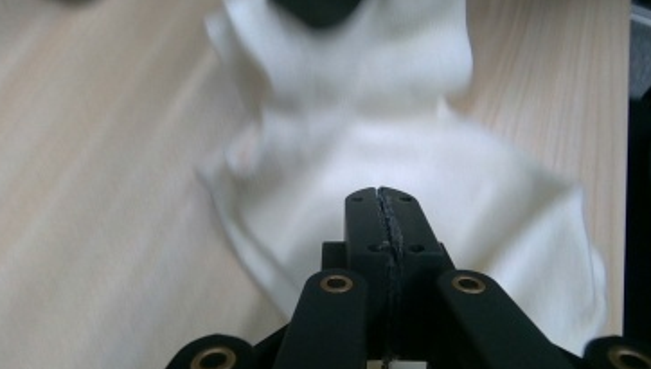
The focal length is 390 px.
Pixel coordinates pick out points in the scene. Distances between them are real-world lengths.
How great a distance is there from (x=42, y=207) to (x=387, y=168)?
0.355ft

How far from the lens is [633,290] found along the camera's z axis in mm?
183

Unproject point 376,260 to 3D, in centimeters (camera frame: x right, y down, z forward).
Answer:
(0.8, 1.2, 6.4)

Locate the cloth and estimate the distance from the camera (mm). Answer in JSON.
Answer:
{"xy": [394, 132], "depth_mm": 120}

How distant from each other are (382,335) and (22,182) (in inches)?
4.90

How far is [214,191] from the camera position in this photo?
131 millimetres

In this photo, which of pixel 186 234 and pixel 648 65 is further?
pixel 648 65

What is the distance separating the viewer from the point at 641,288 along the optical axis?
0.182 meters

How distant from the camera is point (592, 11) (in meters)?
0.179

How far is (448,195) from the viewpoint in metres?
0.127

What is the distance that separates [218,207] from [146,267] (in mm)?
28

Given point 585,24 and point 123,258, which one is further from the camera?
point 585,24

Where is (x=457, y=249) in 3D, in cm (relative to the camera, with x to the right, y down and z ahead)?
(4.1, 2.0, 11.9)

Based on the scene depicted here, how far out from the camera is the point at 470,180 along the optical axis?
0.421 feet

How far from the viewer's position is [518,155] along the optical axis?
14.3 cm

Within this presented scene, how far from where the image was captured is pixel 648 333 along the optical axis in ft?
0.566

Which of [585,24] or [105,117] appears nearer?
[105,117]
